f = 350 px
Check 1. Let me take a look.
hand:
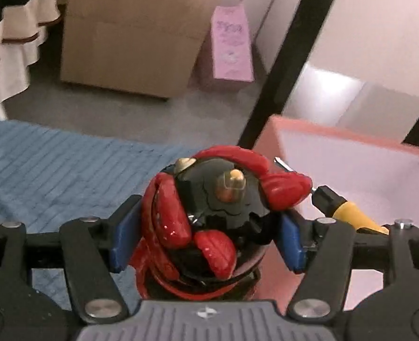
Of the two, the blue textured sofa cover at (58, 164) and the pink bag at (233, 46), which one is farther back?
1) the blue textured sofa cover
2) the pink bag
2
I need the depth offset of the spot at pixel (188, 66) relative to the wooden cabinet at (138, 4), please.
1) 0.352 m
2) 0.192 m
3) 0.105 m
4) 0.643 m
2
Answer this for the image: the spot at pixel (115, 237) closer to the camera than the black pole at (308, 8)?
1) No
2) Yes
2
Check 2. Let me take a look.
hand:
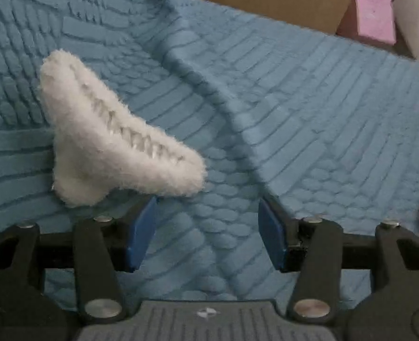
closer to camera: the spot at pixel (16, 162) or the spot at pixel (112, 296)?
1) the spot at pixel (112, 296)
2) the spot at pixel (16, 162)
1
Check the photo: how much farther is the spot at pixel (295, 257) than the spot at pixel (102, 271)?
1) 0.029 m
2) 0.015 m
1
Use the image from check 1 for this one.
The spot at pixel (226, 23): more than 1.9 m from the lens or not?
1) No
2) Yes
1
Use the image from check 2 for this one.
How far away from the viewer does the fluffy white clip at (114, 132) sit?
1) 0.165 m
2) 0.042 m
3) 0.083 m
1
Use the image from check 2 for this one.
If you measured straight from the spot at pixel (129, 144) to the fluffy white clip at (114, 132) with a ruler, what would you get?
0.011 m.
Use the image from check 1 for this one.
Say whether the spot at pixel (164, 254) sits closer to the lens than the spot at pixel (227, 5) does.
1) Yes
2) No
1
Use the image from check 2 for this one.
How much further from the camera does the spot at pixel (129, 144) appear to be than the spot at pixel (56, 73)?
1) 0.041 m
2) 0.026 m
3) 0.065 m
1
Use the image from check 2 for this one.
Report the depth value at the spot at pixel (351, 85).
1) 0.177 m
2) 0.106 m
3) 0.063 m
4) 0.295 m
4
